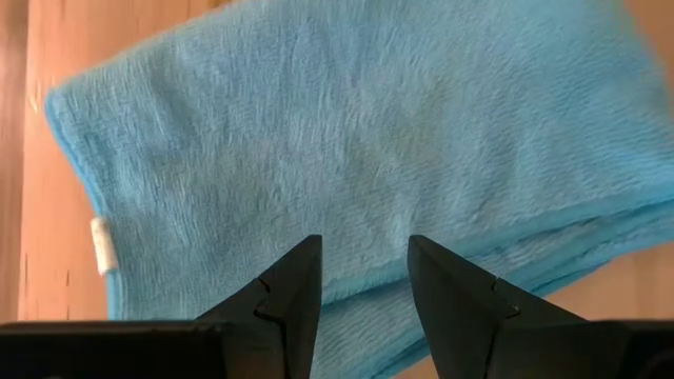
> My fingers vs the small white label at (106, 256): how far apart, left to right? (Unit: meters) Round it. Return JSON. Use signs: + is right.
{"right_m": -0.11}
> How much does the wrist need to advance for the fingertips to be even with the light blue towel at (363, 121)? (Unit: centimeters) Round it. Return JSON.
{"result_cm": 5}
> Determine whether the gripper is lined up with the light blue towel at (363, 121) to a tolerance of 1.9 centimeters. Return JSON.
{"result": false}
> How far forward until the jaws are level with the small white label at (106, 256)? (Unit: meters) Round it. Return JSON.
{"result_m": 0.03}
